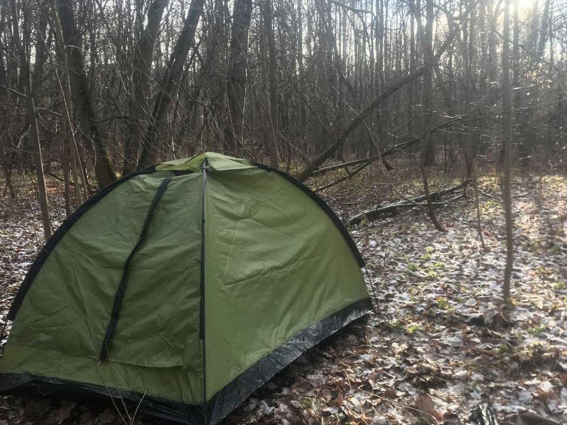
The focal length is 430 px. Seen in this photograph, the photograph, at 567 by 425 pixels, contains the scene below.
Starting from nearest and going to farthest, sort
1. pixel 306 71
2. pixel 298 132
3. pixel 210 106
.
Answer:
pixel 210 106
pixel 306 71
pixel 298 132

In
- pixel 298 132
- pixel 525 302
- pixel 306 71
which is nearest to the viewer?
pixel 525 302

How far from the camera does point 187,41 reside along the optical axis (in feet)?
28.5

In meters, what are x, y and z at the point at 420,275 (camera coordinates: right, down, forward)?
(1.85, 0.84, 5.79)

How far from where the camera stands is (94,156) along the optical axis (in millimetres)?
8630

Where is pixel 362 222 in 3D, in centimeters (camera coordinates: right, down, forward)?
(155, 19, 847)

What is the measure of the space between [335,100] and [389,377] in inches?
520

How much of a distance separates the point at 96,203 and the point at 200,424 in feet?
6.75

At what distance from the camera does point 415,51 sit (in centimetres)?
1697

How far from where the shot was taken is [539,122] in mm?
12153

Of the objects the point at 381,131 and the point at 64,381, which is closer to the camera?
the point at 64,381

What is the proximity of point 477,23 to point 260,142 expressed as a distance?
17.6 ft

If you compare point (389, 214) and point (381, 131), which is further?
point (381, 131)

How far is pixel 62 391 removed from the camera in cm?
329

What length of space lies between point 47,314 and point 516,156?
13.1 meters

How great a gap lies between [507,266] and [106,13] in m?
8.39

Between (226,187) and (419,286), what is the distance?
299 cm

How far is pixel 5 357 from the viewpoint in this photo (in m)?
3.51

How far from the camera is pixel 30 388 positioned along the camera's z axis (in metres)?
3.38

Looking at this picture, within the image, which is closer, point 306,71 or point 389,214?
point 389,214

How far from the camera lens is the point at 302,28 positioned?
1212 centimetres

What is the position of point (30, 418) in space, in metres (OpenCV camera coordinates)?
(-1.88, 1.53, 3.26)

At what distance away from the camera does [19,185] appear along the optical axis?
41.5ft
